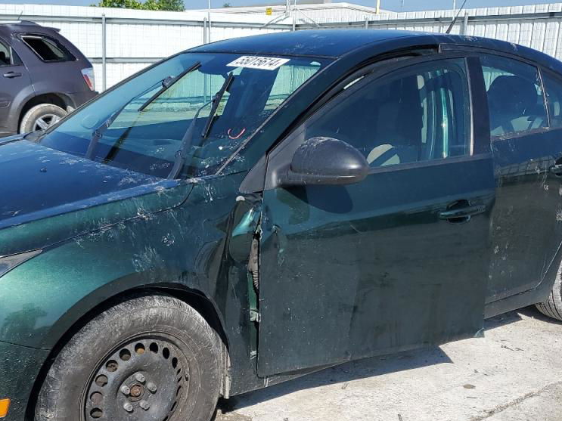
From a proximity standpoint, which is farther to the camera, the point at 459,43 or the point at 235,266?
the point at 459,43

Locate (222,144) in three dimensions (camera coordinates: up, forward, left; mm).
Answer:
(273, 3112, 248)

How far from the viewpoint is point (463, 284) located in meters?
3.54

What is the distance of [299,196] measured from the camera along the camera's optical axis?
3036 mm

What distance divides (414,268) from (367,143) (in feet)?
1.95

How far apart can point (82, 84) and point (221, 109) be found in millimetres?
7574

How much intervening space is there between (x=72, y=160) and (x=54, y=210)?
709 mm

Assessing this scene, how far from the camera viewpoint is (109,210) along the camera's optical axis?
8.73ft

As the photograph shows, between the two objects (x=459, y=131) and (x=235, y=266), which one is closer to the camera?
(x=235, y=266)

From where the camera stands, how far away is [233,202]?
2.90 m

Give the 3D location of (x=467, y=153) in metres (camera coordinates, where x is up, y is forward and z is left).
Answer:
(0.26, 3.67, -0.88)

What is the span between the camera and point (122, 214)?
8.75 feet

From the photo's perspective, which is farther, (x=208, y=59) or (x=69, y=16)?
(x=69, y=16)

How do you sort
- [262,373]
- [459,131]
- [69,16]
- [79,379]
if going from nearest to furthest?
1. [79,379]
2. [262,373]
3. [459,131]
4. [69,16]

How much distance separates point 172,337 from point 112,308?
29 cm

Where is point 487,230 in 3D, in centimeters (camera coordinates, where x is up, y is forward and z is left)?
(-10, 360, -96)

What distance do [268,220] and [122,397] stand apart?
0.88 meters

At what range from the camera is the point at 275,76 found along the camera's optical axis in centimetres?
344

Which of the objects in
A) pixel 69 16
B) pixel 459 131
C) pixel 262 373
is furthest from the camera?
pixel 69 16

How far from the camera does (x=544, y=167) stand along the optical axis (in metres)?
4.05

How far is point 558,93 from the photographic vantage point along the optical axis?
443cm

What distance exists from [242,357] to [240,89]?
4.02 ft

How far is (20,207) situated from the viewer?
2668mm
